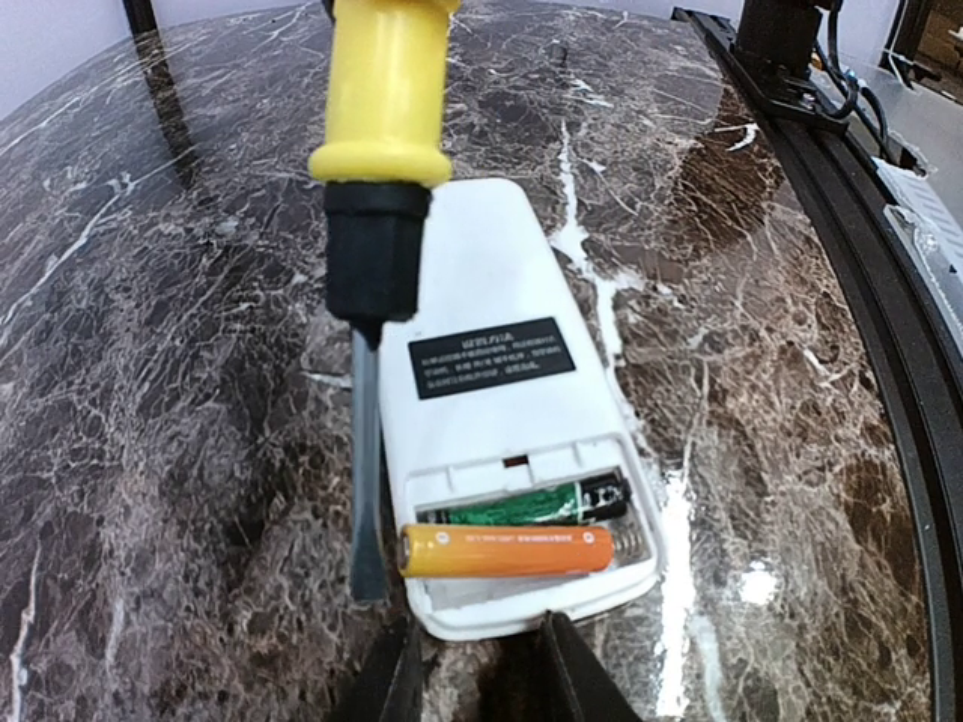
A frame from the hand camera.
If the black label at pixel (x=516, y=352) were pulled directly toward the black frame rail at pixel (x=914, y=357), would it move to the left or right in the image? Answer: right
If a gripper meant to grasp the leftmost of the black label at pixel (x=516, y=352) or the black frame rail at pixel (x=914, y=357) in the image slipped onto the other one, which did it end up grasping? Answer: the black frame rail
